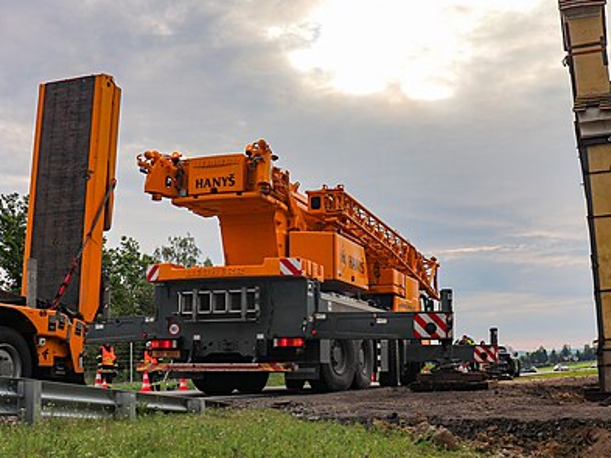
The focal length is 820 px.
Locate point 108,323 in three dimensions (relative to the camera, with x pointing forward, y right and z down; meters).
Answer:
(14.08, -3.33, 1.60)

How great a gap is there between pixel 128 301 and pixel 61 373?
3612cm

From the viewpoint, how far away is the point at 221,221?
15.2 metres

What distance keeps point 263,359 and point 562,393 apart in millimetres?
4951

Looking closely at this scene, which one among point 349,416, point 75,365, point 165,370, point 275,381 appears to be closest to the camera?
point 349,416

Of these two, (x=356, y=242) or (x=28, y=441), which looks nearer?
(x=28, y=441)

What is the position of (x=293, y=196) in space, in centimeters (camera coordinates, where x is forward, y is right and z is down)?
(1551, -23, -61)

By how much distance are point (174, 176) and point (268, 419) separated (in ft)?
23.0

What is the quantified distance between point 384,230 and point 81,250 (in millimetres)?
8917

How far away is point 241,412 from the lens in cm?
967

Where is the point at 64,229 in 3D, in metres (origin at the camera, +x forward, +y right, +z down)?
(12.33, -3.55, 0.00)

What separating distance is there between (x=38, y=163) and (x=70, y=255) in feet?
5.30

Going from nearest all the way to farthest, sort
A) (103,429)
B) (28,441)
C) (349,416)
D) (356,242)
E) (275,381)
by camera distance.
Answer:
(28,441), (103,429), (349,416), (356,242), (275,381)

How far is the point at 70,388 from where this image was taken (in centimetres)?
751

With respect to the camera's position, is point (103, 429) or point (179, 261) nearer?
point (103, 429)

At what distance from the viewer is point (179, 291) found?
14.5 metres

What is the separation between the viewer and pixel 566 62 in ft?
41.1

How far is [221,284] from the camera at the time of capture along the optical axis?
46.5ft

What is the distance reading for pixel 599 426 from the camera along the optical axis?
27.5 feet

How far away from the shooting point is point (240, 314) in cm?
1390

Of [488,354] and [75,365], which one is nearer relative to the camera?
[75,365]

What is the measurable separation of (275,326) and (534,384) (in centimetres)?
565

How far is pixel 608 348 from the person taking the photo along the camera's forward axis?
36.5 feet
